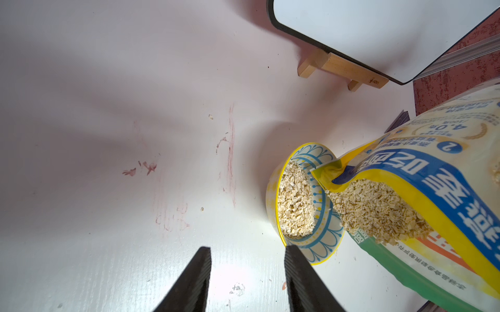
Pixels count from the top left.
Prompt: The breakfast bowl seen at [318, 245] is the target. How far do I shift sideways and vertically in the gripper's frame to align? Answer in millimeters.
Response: 78 millimeters right, then 85 millimeters down

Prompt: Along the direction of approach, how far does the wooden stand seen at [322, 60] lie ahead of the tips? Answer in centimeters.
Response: 20.0 centimeters

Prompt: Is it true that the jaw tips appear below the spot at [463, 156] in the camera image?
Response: Yes

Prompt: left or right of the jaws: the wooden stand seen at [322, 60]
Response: Right

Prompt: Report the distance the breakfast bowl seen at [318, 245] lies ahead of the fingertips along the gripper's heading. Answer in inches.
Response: 2.7 inches

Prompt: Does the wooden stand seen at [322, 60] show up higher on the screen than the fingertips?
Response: Yes

